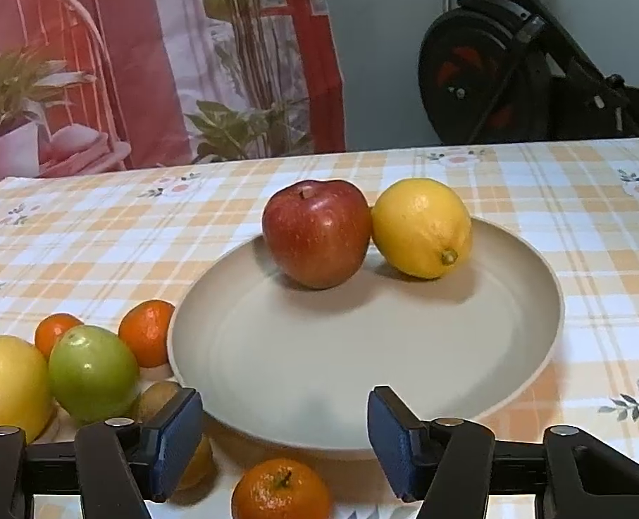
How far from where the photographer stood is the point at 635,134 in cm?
95.6

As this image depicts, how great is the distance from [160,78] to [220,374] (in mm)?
723

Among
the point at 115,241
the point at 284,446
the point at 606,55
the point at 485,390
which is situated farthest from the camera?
the point at 606,55

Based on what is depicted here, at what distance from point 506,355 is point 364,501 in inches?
3.85

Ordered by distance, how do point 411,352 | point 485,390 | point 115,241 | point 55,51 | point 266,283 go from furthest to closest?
point 55,51
point 115,241
point 266,283
point 411,352
point 485,390

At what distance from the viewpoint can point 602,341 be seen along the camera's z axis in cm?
23.6

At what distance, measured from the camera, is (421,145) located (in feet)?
5.463

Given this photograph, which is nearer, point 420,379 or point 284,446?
point 284,446

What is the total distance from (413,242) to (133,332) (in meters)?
0.153

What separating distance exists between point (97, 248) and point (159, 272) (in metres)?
0.088

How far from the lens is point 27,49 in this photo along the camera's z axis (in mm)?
653

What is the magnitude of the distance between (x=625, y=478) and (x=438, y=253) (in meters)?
0.204

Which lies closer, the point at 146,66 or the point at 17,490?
the point at 17,490

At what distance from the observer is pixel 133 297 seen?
337mm

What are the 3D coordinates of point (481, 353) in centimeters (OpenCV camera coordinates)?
(7.7, 4.4, 24.0)

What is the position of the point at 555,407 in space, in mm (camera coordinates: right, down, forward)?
(104, 64, 208)

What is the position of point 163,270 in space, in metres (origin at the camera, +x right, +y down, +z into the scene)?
(-0.110, 0.007, 0.361)

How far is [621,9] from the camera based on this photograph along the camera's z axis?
42.82 inches

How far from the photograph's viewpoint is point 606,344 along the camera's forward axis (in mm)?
234

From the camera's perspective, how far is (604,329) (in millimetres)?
243

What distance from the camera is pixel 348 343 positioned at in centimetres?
26.3

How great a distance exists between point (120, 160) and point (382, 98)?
3.116ft
